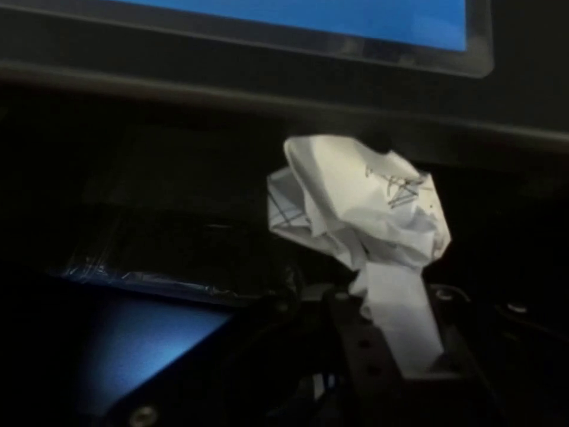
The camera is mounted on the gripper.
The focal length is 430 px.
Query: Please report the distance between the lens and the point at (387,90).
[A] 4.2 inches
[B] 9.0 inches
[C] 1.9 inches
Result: [A]
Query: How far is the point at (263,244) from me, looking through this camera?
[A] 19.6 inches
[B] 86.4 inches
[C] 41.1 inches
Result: [A]
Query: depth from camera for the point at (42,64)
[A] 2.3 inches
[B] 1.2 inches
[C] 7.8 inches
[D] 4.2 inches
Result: [D]
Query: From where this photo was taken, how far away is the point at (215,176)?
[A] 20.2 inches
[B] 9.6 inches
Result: [A]
